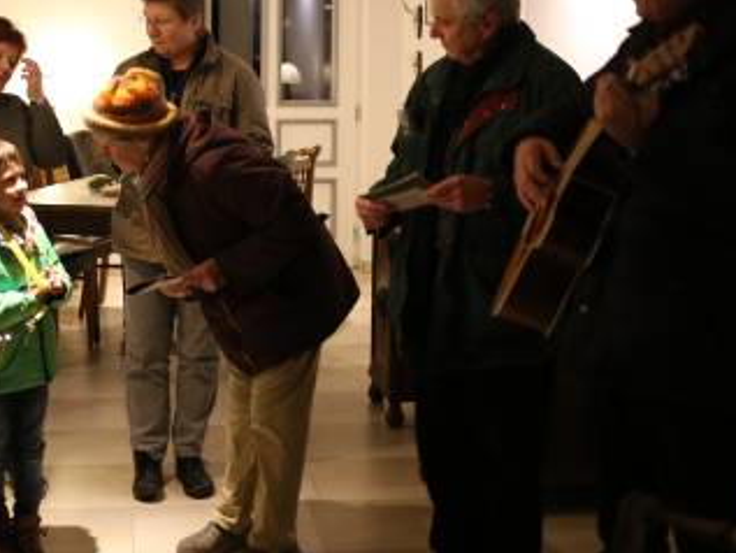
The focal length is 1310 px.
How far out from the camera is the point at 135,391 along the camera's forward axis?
155 inches

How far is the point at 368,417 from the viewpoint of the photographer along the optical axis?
16.4ft

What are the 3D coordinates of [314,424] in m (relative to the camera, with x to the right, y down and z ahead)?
(-0.20, 0.54, 4.89)

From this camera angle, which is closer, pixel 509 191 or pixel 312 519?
pixel 509 191

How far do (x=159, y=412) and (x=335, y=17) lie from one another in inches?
210

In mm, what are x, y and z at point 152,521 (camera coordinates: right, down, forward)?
(-623, 705, 3798)

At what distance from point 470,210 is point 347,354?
3.22 meters

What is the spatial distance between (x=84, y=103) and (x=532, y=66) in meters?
5.99

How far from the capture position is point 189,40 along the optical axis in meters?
3.77

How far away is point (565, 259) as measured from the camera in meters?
2.39

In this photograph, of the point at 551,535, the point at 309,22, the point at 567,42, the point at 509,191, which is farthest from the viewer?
the point at 309,22

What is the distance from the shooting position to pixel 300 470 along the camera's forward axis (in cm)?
331

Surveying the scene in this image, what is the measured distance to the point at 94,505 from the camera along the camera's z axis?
392 centimetres

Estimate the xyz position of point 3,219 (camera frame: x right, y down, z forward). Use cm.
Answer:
(-87, -13, 307)

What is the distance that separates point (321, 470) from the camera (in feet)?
14.2

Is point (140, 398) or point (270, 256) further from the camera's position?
point (140, 398)

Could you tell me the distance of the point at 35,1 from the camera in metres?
8.30

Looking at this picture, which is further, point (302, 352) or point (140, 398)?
point (140, 398)

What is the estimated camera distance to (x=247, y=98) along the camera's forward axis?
384 centimetres

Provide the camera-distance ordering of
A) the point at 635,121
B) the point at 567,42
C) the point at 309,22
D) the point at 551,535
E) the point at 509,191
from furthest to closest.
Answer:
the point at 309,22
the point at 567,42
the point at 551,535
the point at 509,191
the point at 635,121

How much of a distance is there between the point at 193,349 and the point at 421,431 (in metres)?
0.99

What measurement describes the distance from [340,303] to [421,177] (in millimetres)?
357

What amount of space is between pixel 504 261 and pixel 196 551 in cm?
121
